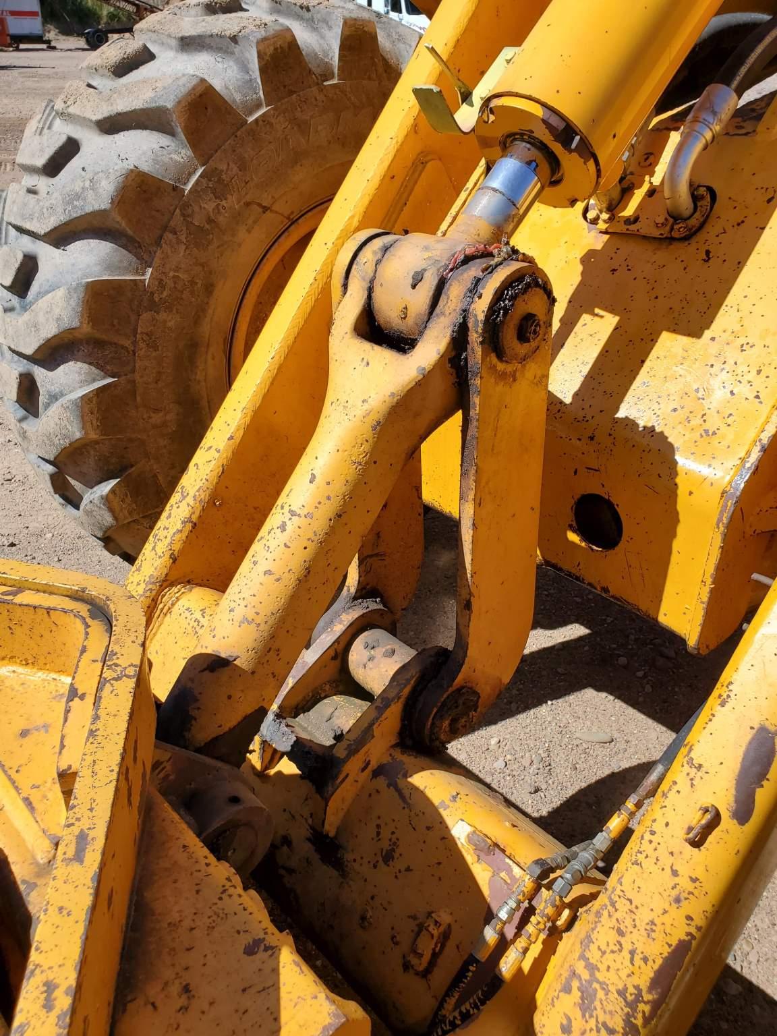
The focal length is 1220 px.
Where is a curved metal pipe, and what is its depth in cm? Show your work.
Location: (695, 145)
Edge pixels: (668, 212), (722, 84)
Apparent size = √((722 - 668)² + (212 - 84)²) = 139 px
Actual size ≈ 19.1 cm
Distance from the camera = focal length · actual size / apparent size = 1220 · 19.1 / 139 = 167.6 cm
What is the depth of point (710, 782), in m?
1.328
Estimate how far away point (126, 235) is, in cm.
200.6
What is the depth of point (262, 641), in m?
1.496
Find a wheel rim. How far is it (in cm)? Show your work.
Location: (268, 285)
Edge pixels: (228, 384), (328, 198)
Apparent size = √((328 - 228)² + (384 - 198)²) = 211 px
Actual size ≈ 38.4 cm
Distance from the camera = focal length · actual size / apparent size = 1220 · 38.4 / 211 = 222.0 cm
